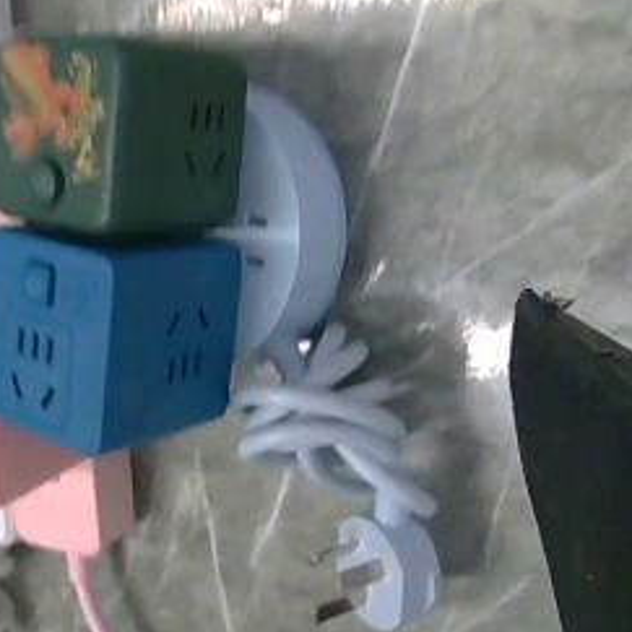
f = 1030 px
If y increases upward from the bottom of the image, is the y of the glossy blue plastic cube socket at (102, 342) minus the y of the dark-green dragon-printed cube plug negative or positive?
Negative.

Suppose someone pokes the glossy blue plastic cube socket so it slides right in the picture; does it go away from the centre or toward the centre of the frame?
Toward the centre.

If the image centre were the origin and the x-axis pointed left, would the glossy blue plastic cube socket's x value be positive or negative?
Positive.

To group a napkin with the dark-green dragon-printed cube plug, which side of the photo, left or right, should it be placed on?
Left.

